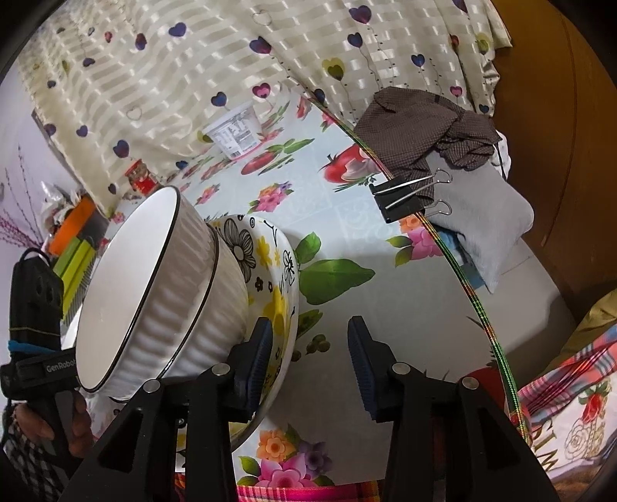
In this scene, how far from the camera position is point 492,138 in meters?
0.370

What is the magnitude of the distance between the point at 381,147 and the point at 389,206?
421 millimetres

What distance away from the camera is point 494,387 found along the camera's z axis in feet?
0.227

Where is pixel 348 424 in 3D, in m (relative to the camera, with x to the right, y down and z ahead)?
(0.020, 0.079, 0.095)

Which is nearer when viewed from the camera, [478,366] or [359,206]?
[478,366]

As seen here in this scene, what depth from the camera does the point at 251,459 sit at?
0.321ft

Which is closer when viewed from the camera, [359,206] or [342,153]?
[359,206]

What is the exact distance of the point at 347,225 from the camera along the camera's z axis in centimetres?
18.2

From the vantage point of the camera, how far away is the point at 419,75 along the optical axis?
1.663 ft

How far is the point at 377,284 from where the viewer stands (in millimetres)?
139

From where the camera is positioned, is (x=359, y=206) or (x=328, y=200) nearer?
(x=359, y=206)

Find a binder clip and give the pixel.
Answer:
(401,199)

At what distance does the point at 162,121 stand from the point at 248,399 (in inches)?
30.21

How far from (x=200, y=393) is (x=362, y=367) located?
0.195ft

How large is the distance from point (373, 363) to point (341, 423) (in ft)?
0.151

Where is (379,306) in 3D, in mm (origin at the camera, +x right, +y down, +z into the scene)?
(41, 25, 129)

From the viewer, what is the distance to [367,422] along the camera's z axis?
0.092 m

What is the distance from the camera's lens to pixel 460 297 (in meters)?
0.104

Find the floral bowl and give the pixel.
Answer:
[276, 278]
